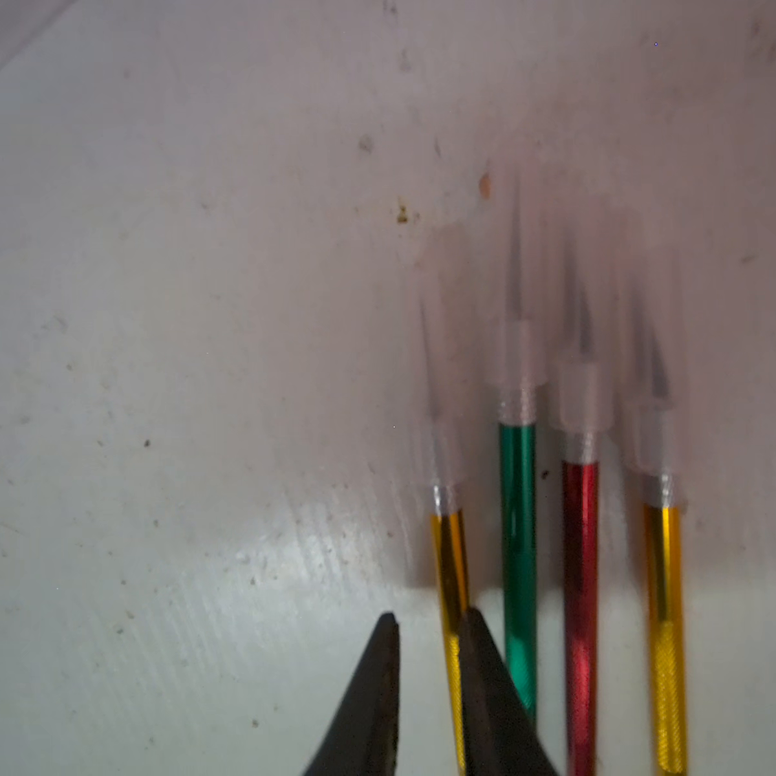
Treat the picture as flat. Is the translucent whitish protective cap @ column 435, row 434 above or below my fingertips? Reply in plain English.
The translucent whitish protective cap @ column 435, row 434 appears above the fingertips in the picture.
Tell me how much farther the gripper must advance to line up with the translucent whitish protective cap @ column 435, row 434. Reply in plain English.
About 0.024 metres.
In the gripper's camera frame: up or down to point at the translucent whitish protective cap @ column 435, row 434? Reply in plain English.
Up, in the image.
